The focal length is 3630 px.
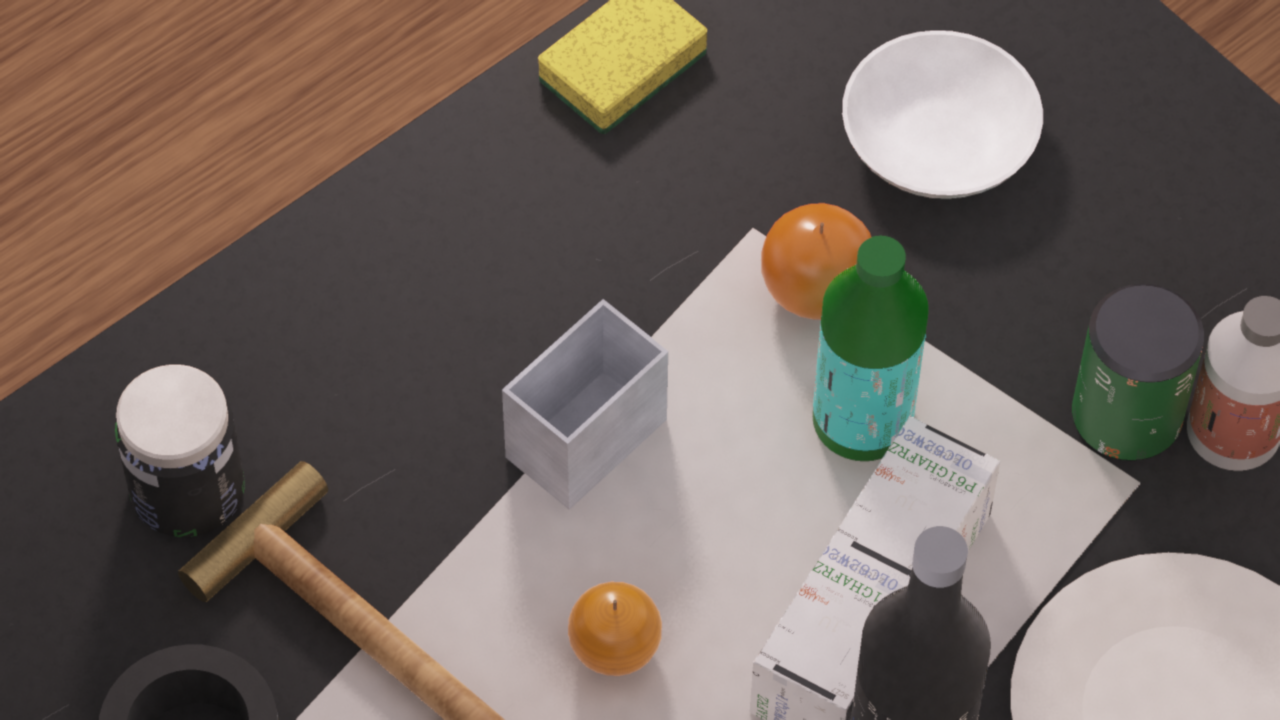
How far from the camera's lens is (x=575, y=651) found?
2295 millimetres

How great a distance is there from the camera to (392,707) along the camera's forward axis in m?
2.305

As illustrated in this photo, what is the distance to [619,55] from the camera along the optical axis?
2536mm

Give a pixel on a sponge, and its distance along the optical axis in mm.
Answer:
(621, 58), 2535 mm

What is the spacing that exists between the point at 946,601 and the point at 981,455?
0.284m

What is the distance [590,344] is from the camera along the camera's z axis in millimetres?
2384

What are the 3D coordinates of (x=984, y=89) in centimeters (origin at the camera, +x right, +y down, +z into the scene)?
(24.2, -19.0, 254.4)

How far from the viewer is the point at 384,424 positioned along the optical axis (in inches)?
95.07

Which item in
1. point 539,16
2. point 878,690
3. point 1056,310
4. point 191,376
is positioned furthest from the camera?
point 539,16

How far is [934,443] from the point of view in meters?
2.323

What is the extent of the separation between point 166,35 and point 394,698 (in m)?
1.428

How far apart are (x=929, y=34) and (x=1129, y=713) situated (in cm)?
52.1

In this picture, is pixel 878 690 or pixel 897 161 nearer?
pixel 878 690

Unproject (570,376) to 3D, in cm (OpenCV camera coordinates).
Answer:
(-4.6, 1.1, 239.1)

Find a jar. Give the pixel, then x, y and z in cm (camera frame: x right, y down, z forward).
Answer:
(179, 451), at (-29.0, 5.8, 228.2)

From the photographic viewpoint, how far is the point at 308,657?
2325mm

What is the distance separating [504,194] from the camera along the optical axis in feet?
8.236

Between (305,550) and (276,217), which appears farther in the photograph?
(276,217)

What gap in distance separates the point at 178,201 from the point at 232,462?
1.196m
